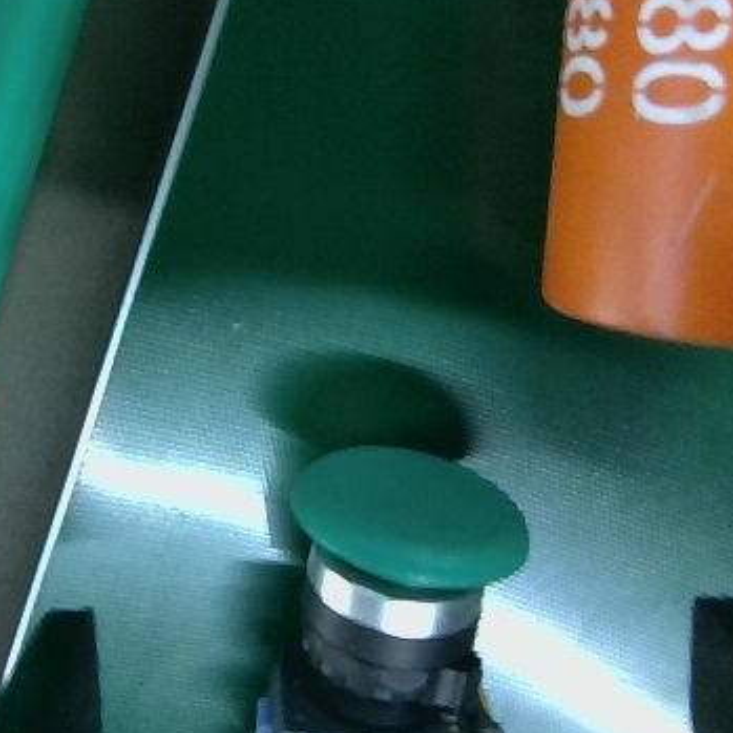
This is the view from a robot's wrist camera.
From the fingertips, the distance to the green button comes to 2.3 cm.
